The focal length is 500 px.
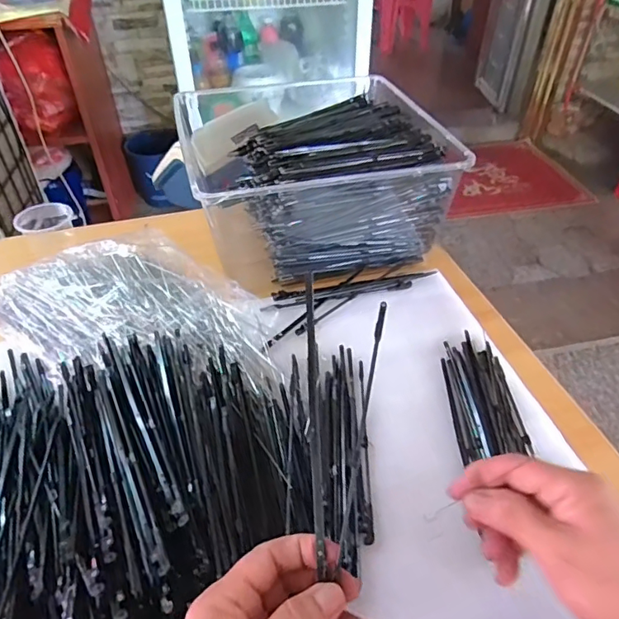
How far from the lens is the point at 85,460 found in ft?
1.192

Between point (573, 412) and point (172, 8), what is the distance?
4.726 ft

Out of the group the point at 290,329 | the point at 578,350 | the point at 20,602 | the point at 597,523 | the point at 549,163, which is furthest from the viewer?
the point at 549,163

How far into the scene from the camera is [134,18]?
184.7cm

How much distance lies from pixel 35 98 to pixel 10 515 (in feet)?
4.655

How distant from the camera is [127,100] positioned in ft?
6.565

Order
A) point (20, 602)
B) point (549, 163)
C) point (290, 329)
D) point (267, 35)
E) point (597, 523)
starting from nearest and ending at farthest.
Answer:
point (597, 523), point (20, 602), point (290, 329), point (267, 35), point (549, 163)

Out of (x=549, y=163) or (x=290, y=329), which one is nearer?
(x=290, y=329)

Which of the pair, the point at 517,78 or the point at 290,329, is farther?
the point at 517,78

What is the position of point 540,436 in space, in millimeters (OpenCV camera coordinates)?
(197, 108, 429)

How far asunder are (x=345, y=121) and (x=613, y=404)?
3.766 feet

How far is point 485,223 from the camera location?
6.382 ft

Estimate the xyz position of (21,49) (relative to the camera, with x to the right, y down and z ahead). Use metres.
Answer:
(-0.808, -0.730, 1.413)

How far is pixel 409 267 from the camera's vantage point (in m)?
0.630

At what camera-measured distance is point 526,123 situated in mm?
2581

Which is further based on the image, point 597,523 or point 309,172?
point 309,172

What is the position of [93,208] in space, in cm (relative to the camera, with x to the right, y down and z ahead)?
(-77.8, -36.5, 181.3)

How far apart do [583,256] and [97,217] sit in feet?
5.891

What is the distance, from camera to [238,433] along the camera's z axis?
0.400m

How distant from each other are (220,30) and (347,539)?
176.8 cm

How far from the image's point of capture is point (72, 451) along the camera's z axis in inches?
14.68

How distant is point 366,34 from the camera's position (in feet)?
4.982

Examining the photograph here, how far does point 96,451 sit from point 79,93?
138.8 centimetres
